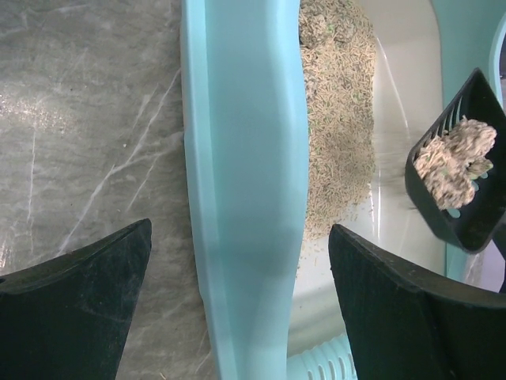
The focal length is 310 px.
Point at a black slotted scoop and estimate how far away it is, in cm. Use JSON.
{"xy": [468, 227], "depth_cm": 24.7}
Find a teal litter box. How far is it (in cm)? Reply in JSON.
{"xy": [245, 98], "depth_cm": 19.2}
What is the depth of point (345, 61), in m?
0.390
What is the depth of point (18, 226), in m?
0.236
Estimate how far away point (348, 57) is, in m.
0.394
